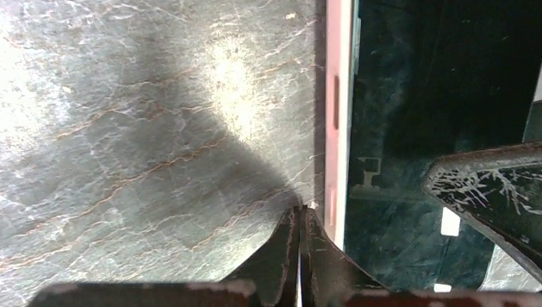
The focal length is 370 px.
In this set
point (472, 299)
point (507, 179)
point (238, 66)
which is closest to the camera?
point (472, 299)

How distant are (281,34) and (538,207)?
9.5 centimetres

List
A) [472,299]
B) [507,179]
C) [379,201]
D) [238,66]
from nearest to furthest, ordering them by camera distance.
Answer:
[472,299] → [507,179] → [238,66] → [379,201]

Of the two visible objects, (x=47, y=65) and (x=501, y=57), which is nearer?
(x=47, y=65)

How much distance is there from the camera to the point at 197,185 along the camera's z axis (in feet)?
0.43

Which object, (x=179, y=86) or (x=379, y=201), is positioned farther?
(x=379, y=201)

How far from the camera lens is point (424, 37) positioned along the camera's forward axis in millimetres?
128

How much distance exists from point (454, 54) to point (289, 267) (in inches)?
3.82

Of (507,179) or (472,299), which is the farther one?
(507,179)

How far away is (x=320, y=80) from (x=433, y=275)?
3.95 inches

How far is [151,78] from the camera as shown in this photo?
0.379ft

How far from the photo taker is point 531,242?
0.10 m

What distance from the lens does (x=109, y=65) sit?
11.1 centimetres

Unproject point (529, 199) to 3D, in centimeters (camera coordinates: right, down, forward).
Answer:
(7.5, 1.3, 10.0)

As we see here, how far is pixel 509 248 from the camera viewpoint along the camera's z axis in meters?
0.11

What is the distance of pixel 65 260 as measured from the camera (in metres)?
0.12

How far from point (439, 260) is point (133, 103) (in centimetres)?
13.7

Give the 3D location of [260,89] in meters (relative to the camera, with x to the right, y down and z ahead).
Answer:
(-0.003, -0.022, 0.129)

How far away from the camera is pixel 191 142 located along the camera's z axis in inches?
4.98

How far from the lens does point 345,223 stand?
0.15m

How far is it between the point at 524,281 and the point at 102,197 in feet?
0.89

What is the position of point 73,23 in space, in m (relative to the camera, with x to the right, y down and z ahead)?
(-0.052, -0.034, 0.105)

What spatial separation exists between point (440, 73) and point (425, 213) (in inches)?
2.22
